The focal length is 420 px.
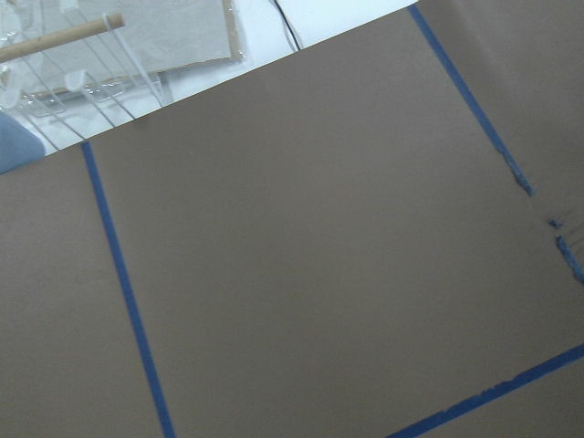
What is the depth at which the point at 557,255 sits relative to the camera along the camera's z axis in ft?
1.335

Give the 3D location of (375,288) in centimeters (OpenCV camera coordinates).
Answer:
(8.0, 6.5, 41.0)

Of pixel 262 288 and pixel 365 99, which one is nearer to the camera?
pixel 262 288

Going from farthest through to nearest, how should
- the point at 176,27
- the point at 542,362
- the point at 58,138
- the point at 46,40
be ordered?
the point at 176,27 > the point at 58,138 > the point at 46,40 > the point at 542,362

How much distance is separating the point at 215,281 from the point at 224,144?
0.488ft

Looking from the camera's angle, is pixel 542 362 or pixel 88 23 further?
pixel 88 23

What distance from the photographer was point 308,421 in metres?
0.382

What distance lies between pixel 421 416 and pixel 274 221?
227 millimetres

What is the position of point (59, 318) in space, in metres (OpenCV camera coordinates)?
(-0.232, 0.097, 0.422)

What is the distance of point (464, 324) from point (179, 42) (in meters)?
0.512

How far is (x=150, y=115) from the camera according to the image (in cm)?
47.8

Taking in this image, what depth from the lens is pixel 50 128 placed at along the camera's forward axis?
541 millimetres

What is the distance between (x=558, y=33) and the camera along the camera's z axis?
471 mm

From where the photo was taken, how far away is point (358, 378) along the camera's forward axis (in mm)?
389

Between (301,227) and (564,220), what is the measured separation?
25.8 centimetres

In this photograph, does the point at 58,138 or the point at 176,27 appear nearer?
the point at 58,138

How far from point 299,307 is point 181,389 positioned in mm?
134

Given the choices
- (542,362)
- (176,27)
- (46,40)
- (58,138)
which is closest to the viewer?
(542,362)

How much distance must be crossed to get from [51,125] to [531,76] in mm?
575

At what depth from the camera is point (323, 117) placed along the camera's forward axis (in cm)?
46.3

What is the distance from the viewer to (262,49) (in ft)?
1.971

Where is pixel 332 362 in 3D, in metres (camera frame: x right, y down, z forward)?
(0.037, 0.131, 0.394)

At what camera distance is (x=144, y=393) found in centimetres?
39.8
